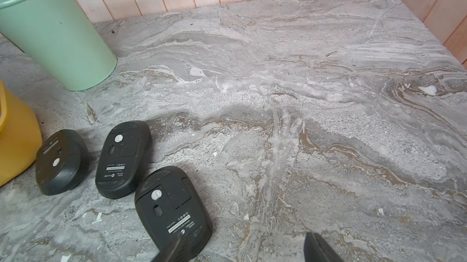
(1) Fingers closer to the black plastic mouse at x=125, y=155 or the green pencil cup?
Solution: black plastic mouse
